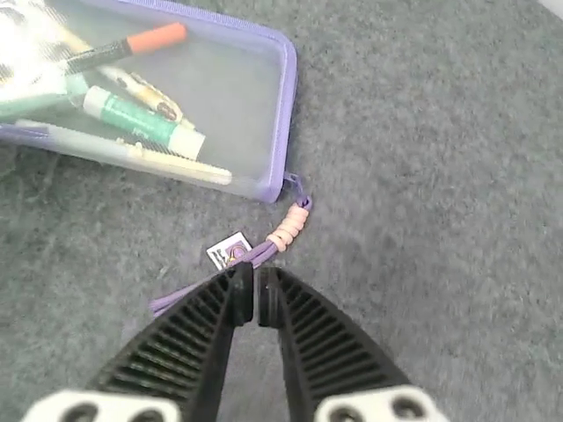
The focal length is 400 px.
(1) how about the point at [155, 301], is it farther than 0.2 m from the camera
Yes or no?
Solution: yes
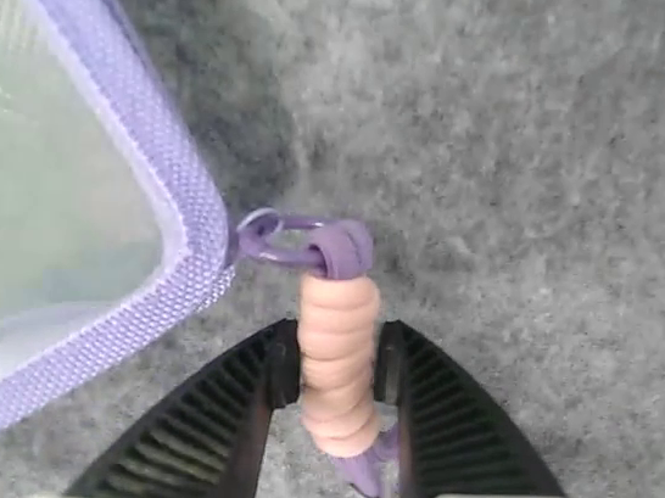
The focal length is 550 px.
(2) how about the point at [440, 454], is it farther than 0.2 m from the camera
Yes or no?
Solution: no
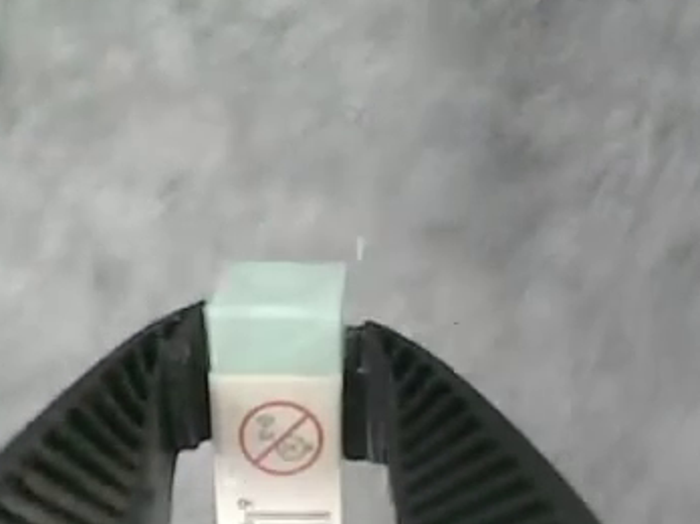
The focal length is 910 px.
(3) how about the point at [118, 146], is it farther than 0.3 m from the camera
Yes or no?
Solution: no
